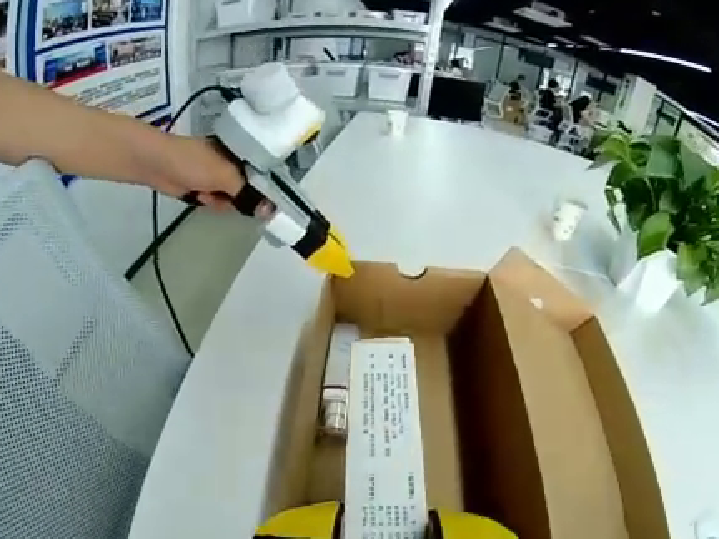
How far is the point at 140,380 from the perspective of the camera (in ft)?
0.926

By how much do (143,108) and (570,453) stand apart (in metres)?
2.207

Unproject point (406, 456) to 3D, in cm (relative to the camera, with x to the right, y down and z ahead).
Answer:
(1.6, 6.5, 10.9)

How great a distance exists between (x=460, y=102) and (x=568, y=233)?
221.4 centimetres

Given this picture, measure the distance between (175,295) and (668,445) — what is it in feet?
6.003

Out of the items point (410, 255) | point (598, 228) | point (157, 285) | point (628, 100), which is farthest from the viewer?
point (628, 100)

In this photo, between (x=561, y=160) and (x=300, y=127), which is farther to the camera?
(x=561, y=160)

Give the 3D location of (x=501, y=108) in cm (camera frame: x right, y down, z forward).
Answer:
(205.8, -256.4, 469.5)

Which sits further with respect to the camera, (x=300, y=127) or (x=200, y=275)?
(x=200, y=275)

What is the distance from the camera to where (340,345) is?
0.327 metres

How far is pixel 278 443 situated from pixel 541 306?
30.6 centimetres

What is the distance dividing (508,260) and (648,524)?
291mm

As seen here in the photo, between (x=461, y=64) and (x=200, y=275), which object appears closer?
(x=200, y=275)

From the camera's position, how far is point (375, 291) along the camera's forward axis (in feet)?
1.144

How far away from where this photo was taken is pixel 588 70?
435.0 cm

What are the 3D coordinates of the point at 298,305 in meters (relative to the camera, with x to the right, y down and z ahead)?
(-0.073, 0.042, 0.417)

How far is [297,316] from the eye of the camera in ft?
1.313

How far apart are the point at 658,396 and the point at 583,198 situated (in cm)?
73.2

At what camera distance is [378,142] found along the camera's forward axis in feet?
3.386

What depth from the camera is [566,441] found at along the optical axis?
0.685ft

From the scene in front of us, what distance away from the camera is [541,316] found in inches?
13.61

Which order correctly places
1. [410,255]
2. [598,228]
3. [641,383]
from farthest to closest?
1. [598,228]
2. [410,255]
3. [641,383]

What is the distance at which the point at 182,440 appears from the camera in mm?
263
